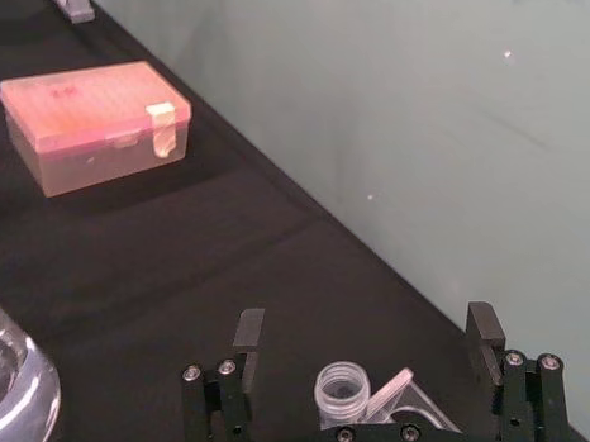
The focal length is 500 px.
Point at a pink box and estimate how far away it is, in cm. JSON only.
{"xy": [89, 127], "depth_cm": 35.5}
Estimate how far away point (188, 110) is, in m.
0.402
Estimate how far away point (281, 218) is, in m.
0.401
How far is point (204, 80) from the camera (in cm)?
122.4
